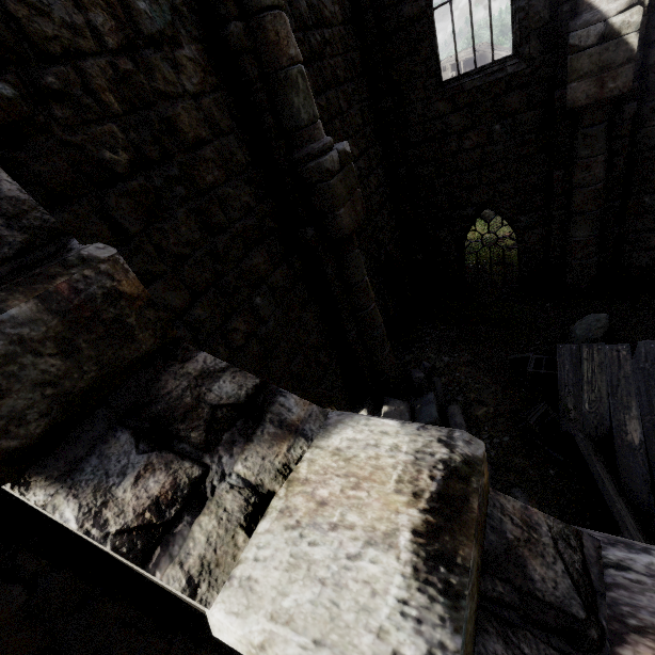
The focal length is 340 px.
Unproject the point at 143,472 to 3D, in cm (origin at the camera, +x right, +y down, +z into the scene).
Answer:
(-63, 50, 116)

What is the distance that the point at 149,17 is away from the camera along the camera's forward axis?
11.6 ft

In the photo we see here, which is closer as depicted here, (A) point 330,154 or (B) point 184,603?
(B) point 184,603

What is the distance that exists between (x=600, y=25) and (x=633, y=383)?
6.23 meters

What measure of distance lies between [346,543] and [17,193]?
5.41 ft

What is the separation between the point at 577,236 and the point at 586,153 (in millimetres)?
1909

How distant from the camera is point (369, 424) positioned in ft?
4.32

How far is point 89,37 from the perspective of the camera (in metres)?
3.04

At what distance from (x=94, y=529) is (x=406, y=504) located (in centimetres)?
96

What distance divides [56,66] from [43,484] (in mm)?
3473

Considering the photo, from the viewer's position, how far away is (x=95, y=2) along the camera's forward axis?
308 centimetres

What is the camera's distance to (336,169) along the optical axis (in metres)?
5.30

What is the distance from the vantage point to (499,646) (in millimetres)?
1010

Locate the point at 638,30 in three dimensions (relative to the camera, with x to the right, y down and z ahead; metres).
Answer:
(5.30, -5.07, 5.94)

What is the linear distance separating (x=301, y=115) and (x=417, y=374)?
19.5 ft

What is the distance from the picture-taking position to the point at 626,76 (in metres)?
6.34

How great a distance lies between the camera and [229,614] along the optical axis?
92cm

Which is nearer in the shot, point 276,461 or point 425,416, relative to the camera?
point 276,461

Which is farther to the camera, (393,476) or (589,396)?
(589,396)

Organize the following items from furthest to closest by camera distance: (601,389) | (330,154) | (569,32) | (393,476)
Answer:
(569,32), (601,389), (330,154), (393,476)

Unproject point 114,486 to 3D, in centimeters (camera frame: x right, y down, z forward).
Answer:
(-71, 53, 112)

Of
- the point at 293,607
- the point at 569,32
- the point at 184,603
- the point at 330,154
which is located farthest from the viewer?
the point at 569,32

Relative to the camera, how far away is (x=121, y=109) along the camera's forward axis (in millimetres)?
3278
